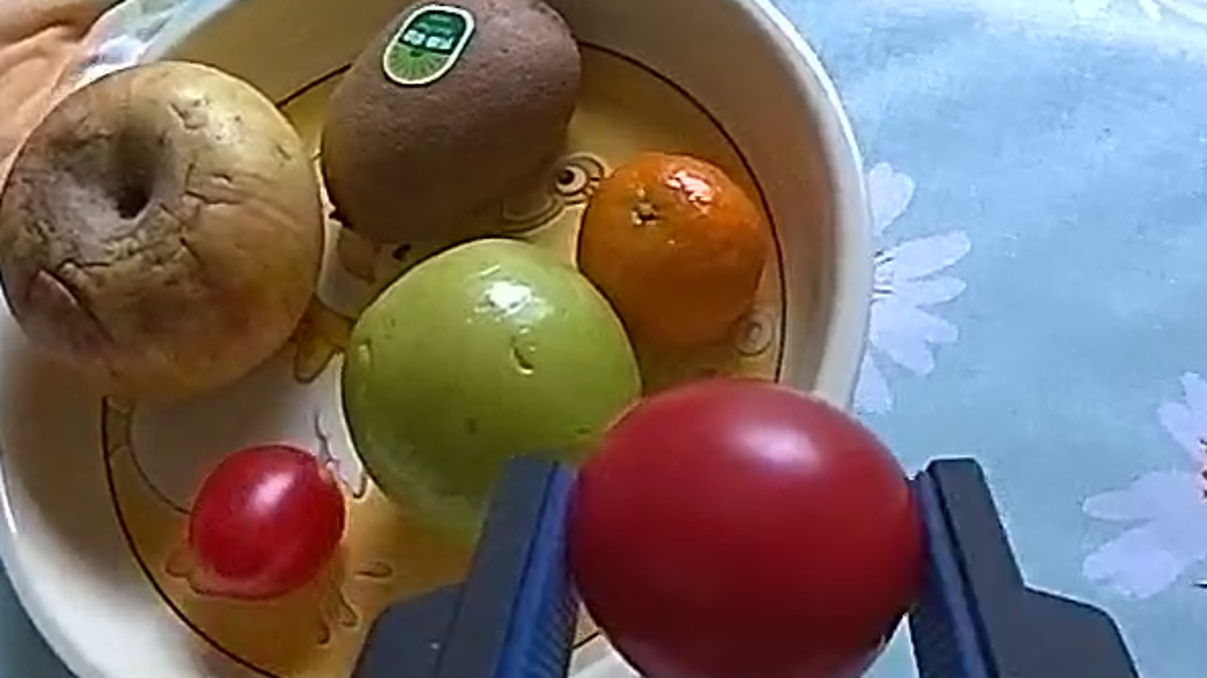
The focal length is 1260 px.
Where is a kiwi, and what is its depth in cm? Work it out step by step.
Position in the image: (440, 121)
Edges: (380, 31), (512, 193)
Span in pixels = sqrt((512 - 380)**2 + (193 - 31)**2) = 209 px
True span ~ 4.6 cm
Depth = focal length * true span / span in pixels = 1260 * 4.6 / 209 = 27.7 cm
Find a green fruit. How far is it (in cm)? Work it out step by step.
Position in the image: (485, 360)
Edges: (365, 465), (591, 283)
Span in pixels = sqrt((591 - 365)**2 + (465 - 283)**2) = 290 px
True span ~ 5.1 cm
Depth = focal length * true span / span in pixels = 1260 * 5.1 / 290 = 22.2 cm
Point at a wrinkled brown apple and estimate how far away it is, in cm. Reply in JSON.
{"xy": [156, 231], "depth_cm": 22.4}
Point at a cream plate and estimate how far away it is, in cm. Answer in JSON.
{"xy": [689, 66], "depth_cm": 28.2}
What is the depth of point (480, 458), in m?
0.20
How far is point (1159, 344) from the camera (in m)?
0.24
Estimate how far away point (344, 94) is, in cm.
26.7
